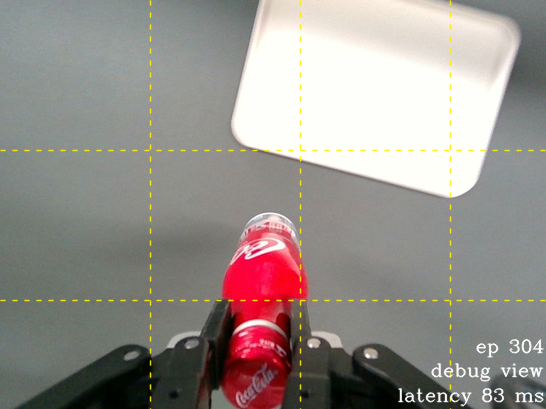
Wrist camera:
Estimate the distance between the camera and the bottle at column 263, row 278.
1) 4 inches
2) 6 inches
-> 2)
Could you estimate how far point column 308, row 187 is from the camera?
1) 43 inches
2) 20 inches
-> 2)
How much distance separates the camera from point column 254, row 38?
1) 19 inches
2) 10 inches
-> 1)
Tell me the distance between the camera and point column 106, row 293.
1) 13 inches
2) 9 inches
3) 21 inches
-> 3)
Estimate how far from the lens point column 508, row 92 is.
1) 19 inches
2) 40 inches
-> 1)
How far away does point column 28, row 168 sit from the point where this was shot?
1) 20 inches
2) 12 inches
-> 1)
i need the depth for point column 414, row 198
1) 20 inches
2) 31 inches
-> 1)
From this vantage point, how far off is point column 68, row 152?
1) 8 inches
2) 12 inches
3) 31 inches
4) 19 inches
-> 4)
